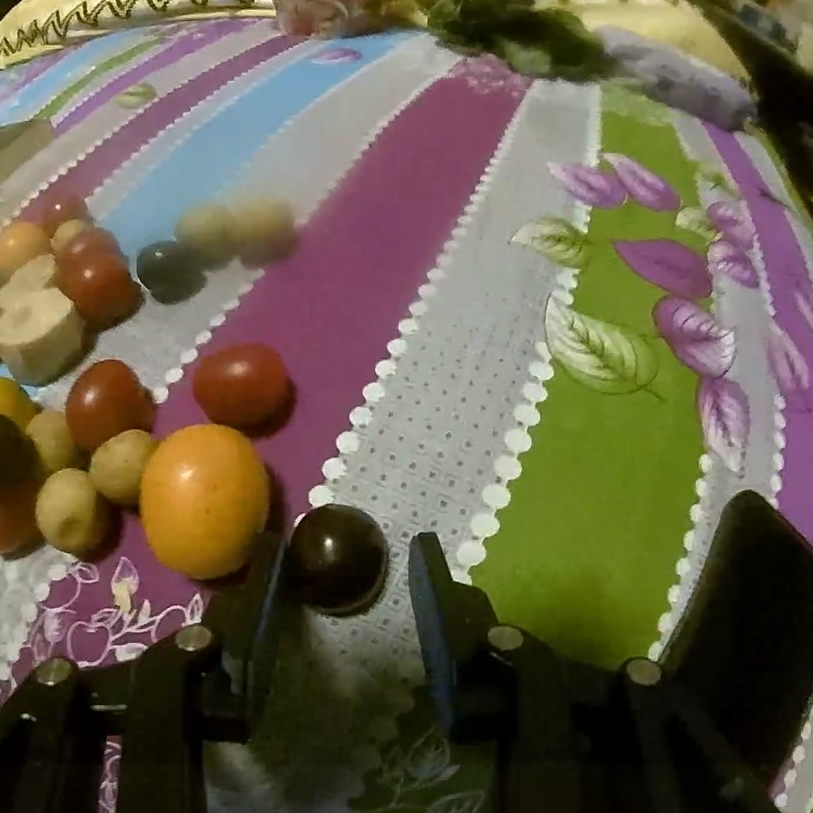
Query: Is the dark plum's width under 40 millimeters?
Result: yep
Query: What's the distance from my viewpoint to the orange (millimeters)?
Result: 106 millimeters or so.
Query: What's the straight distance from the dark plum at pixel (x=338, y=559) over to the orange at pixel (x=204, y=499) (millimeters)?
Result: The distance is about 35 millimeters.
